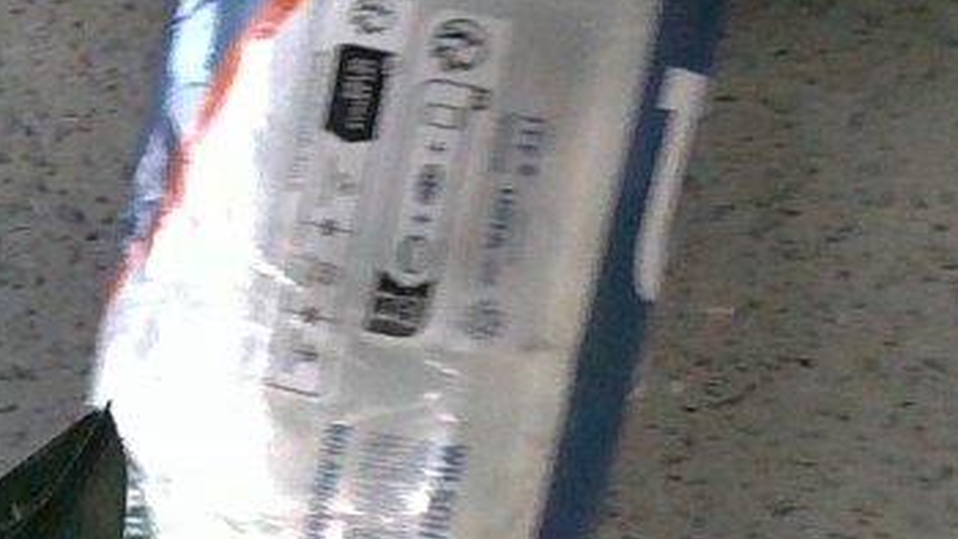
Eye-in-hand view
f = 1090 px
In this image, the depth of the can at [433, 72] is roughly five inches.
